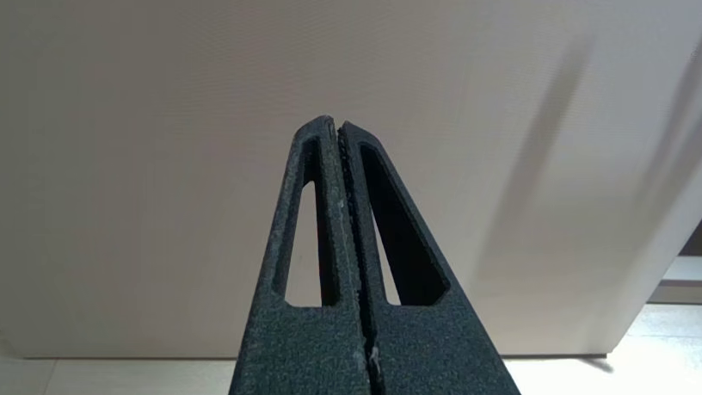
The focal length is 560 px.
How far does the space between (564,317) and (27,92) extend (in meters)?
0.77

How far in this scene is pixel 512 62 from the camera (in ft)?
1.82

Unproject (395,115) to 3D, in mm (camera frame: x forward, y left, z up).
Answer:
(586, -44, 84)

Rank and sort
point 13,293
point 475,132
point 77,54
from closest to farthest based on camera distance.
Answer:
1. point 77,54
2. point 475,132
3. point 13,293

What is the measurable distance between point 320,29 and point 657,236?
51.4 centimetres

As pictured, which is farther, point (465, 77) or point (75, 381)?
point (75, 381)

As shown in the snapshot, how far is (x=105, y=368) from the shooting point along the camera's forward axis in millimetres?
853

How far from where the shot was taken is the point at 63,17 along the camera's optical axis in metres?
0.48

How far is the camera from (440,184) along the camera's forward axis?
0.66m

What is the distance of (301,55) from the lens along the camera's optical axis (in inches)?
20.72

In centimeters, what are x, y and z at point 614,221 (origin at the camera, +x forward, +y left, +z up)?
(72.4, -31.8, -2.8)

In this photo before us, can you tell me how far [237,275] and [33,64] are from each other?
36.8cm

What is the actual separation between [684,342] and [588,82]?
618mm

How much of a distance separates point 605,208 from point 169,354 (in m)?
0.65

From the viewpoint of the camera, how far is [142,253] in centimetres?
70.1

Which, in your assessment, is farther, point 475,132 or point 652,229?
point 652,229

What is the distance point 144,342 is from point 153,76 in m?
0.47

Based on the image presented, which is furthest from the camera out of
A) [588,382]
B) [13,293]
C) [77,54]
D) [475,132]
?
[588,382]

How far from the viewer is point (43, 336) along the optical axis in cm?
81.1

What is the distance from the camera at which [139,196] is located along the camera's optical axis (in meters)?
0.63

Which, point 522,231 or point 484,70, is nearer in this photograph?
point 484,70

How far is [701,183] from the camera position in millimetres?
690

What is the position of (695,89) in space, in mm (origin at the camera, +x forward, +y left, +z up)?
(594, -342, 109)
